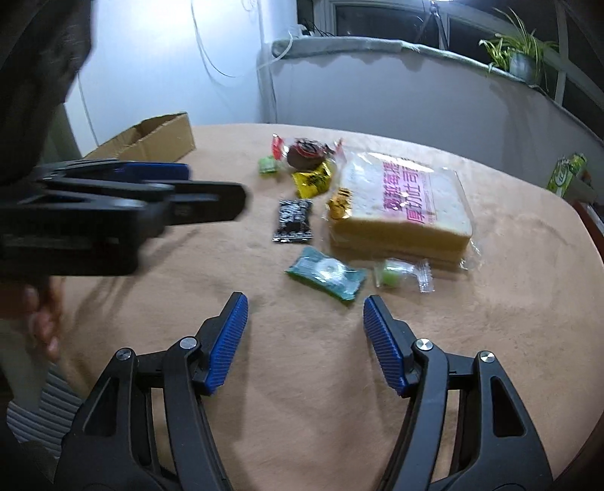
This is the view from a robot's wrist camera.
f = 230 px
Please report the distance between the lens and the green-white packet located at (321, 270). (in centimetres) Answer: 14.2 cm
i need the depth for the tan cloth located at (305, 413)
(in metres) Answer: 0.088 m
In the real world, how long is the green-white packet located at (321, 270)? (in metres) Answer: 0.044 m
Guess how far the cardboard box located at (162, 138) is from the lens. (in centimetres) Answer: 25.9 cm
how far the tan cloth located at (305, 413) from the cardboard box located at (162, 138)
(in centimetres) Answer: 34.2 cm
